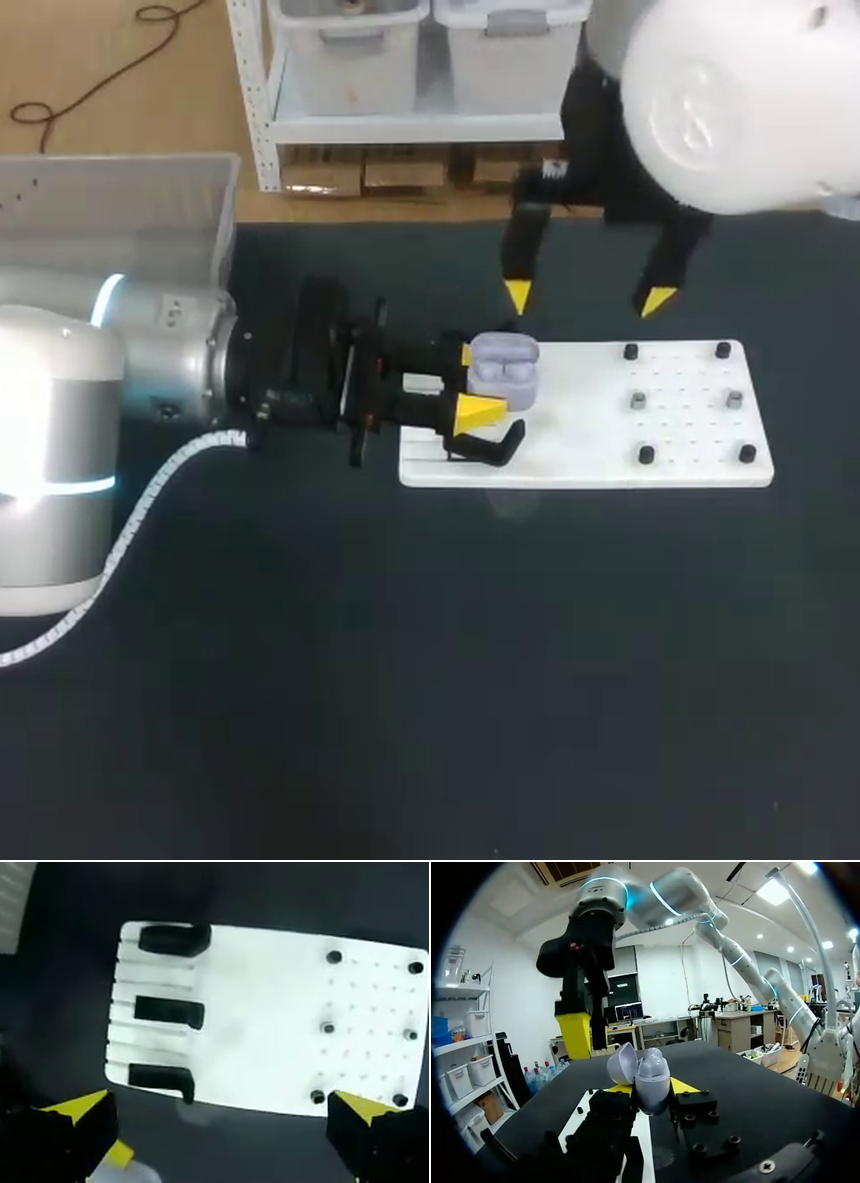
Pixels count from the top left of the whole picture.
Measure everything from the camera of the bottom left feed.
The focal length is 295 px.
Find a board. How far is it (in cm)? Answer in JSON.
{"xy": [265, 1024], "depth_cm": 24.6}
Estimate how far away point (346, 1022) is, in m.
0.237
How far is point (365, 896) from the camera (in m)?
0.245
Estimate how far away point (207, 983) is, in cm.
25.4
